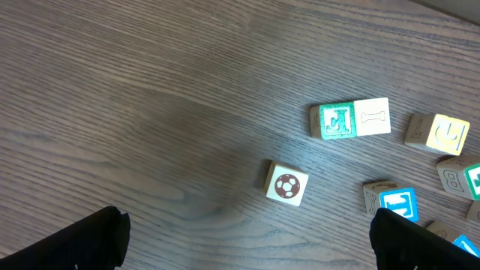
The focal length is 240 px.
Trimming the picture from its right side, which would disappear sooner: the ball-marked cube at x=286, y=183 or the yellow cube at x=437, y=131?
Answer:
The yellow cube.
To avoid crossing, the arm entering from the image's left edge should take which object, the yellow cube at x=437, y=131 or the ball-marked cube at x=286, y=183?
Answer:
The ball-marked cube.
